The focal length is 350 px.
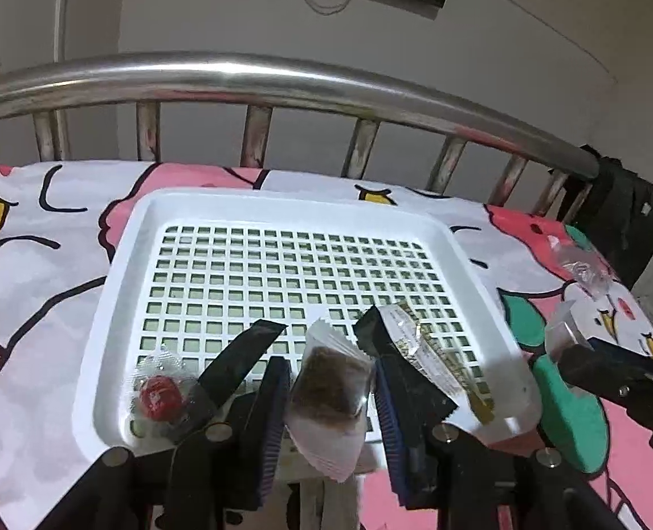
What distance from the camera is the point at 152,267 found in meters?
0.265

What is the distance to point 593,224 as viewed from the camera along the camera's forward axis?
23.81 inches

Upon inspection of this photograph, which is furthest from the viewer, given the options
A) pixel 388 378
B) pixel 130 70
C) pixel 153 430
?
pixel 130 70

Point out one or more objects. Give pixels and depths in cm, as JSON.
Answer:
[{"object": "steel bed rail", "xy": [222, 78], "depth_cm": 33.3}, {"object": "white slotted tray", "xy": [273, 208], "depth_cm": 33.3}, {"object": "gold-printed packet", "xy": [441, 365], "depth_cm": 23.1}, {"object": "black packet", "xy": [236, 358], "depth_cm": 20.9}, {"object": "brown snack", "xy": [330, 390], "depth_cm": 11.5}]

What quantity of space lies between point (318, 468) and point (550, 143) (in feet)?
2.010

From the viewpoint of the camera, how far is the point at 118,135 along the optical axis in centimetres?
128.2

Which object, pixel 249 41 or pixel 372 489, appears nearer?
pixel 372 489

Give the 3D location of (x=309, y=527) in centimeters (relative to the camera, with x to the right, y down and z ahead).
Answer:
(-1.0, 15.1, 16.0)

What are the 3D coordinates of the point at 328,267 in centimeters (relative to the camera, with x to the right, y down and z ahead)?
(0.2, 0.3, 31.3)

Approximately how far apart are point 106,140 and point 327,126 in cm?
95.1

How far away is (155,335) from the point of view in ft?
0.726

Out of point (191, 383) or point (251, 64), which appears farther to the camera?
point (251, 64)

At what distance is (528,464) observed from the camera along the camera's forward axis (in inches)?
2.47

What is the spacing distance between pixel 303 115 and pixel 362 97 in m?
1.077

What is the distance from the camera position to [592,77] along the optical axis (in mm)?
1403

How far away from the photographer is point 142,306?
23.5cm

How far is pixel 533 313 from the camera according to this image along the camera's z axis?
35.2cm

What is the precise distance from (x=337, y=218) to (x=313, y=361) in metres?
0.247
